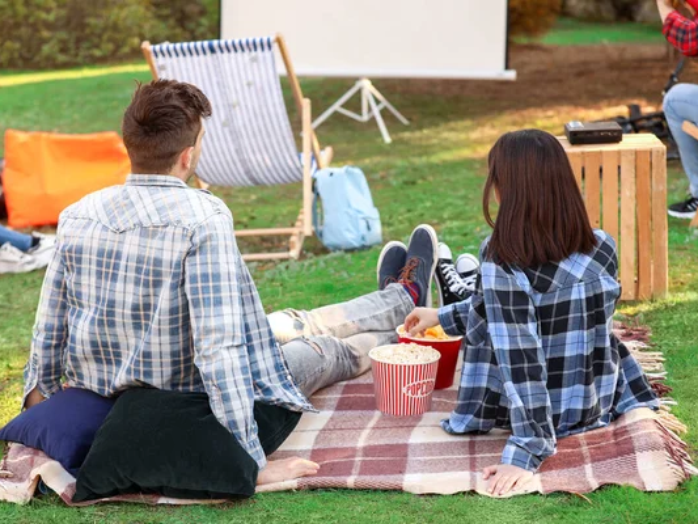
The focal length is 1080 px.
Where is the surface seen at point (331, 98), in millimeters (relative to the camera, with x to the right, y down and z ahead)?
(-166, -1585, 10530)

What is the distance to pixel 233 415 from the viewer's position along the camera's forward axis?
2.73m

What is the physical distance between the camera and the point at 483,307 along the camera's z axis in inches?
118

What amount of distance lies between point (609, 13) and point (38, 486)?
17071 mm

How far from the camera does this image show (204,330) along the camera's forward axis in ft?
8.81

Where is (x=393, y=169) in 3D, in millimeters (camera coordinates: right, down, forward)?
(310, -643, 7545)

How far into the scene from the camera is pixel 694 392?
342 centimetres

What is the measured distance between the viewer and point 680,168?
699 centimetres

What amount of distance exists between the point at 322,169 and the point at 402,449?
9.11 ft

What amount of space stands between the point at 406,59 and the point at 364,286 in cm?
462

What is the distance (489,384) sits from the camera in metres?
3.08

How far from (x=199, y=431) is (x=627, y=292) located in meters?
2.26

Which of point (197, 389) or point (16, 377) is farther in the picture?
point (16, 377)

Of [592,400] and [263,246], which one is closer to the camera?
[592,400]

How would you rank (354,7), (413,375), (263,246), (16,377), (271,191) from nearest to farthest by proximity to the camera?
(413,375)
(16,377)
(263,246)
(271,191)
(354,7)

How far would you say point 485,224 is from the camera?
5762 mm

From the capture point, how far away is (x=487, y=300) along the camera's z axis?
2.90 m

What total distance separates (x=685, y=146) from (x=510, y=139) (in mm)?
3028

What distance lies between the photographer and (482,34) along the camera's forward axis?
899cm

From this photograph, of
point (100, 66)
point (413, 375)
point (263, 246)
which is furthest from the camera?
point (100, 66)

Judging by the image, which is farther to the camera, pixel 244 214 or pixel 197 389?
pixel 244 214

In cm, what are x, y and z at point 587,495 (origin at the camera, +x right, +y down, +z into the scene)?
(60, 59, 276)

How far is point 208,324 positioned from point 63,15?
13.4 metres
